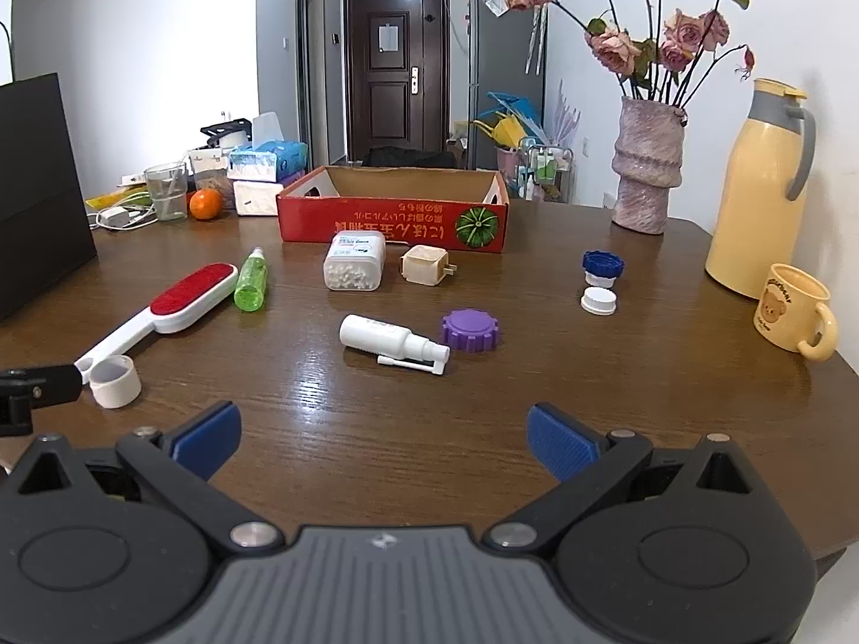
I need the width of the white pill box at (355, 261). About 66 mm
If you stretched a string from the red-and-white lint brush at (165, 314) straight to the white tape roll at (114, 379), how long would it be? About 91 mm
Would a ruler show the beige cube at (425, 265) as wider than 30 mm? Yes
the yellow jug at (757, 194) vs the white tape roll at (114, 379), which is further away The yellow jug
How broad is the purple cap at (470, 331)? About 51 mm
